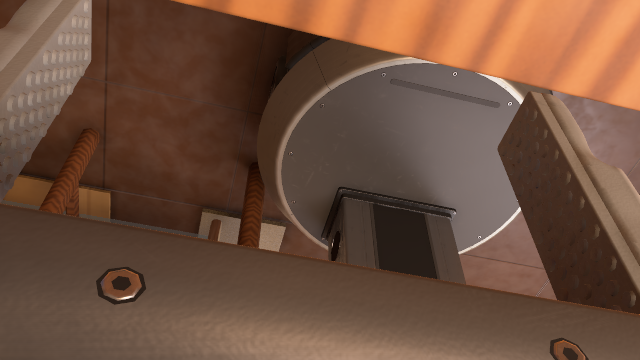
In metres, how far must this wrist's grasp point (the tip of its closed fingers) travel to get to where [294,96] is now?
0.830

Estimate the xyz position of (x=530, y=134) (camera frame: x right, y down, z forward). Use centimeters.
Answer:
(5.3, -1.1, 14.6)

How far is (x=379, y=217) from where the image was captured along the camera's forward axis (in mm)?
1039

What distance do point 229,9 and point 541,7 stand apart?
11.1 cm

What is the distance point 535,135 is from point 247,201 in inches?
44.05

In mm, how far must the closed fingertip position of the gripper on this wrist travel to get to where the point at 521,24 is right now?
100

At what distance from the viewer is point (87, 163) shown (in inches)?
48.41

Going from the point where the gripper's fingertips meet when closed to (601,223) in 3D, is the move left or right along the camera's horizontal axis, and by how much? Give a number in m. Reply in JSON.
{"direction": "right", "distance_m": 0.057}

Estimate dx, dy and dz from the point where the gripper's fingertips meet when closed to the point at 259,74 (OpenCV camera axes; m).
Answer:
(-0.124, -0.191, 1.053)

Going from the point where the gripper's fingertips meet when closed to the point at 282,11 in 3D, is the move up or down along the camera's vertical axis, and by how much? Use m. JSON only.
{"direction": "up", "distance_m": 0.033}

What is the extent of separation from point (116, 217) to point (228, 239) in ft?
0.933

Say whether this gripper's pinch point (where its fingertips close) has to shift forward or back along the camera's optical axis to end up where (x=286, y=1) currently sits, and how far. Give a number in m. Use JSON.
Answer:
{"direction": "forward", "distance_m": 0.055}

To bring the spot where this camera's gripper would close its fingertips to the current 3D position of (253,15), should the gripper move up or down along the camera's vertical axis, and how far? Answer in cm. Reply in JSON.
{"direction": "up", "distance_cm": 3.2}

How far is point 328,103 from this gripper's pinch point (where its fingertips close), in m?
0.806

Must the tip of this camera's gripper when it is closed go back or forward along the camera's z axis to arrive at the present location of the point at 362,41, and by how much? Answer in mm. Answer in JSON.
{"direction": "forward", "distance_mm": 65}

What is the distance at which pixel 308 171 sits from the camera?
3.413 feet

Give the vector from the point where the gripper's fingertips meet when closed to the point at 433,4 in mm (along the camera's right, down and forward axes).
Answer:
(42, -35, 56)

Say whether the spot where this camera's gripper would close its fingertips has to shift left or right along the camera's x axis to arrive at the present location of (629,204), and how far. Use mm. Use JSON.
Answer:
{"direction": "right", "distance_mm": 65}

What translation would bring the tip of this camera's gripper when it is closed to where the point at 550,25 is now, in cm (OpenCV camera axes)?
(8.5, -2.9, 6.1)

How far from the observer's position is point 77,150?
4.014 ft
